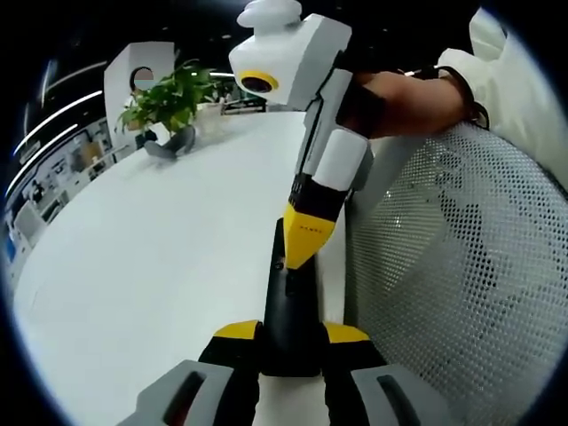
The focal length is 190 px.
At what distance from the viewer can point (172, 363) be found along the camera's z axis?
0.091 meters

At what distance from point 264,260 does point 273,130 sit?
63.0cm

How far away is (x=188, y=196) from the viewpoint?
271mm

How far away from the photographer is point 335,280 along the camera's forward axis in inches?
6.07

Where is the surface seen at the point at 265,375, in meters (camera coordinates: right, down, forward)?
(-0.018, 0.095, 0.092)

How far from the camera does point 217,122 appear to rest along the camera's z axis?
0.512 meters

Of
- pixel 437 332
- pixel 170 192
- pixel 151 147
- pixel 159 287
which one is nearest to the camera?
pixel 437 332

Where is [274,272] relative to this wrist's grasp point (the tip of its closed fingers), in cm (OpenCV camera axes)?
(-1.2, -1.6, 1.9)

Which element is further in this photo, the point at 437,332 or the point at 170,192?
the point at 170,192

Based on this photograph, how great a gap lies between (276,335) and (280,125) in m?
0.811

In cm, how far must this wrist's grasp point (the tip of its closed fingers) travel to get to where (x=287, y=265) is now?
2.6

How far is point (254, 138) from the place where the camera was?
1.778ft

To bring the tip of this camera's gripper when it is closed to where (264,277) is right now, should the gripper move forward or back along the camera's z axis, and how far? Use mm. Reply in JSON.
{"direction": "forward", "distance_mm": 34}

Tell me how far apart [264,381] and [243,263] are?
107mm

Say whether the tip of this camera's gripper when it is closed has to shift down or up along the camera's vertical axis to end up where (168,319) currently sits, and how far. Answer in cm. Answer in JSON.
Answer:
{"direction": "down", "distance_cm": 2.7}

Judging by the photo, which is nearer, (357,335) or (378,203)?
(357,335)

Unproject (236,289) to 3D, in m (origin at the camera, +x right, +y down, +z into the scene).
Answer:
(-0.048, 0.052, 0.148)

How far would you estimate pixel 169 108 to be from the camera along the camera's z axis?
0.395m

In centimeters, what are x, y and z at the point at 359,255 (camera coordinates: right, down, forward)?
(6.6, 2.7, 17.8)

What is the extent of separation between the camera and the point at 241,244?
0.621 feet

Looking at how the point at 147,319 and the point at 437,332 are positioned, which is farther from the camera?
the point at 147,319

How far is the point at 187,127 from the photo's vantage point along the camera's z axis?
0.458 meters

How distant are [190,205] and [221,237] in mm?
101

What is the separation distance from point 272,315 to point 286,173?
0.257 meters

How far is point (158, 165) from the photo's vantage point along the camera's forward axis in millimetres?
429

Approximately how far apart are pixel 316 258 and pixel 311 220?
0.074 m

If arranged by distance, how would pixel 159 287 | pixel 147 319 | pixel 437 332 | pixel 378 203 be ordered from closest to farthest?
pixel 437 332
pixel 147 319
pixel 159 287
pixel 378 203
